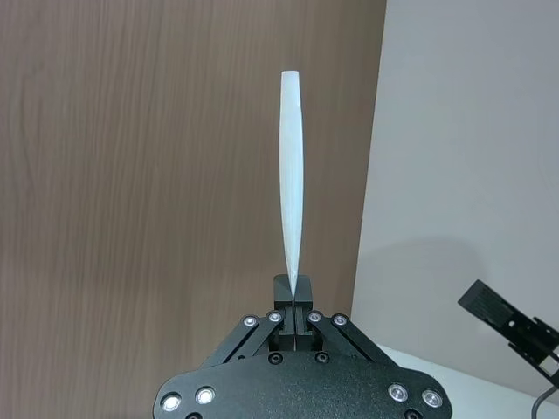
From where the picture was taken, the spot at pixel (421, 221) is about 765 millimetres away.
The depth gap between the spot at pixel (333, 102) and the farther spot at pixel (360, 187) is 143 millimetres.
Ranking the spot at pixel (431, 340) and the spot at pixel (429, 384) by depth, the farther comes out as the spot at pixel (431, 340).
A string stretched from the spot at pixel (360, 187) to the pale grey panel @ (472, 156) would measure 240 millimetres.
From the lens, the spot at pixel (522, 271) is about 664 millimetres away.
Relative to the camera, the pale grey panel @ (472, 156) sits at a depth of 710 millimetres.
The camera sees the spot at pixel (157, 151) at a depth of 379 millimetres.
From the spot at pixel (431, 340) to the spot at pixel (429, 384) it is 747 millimetres.
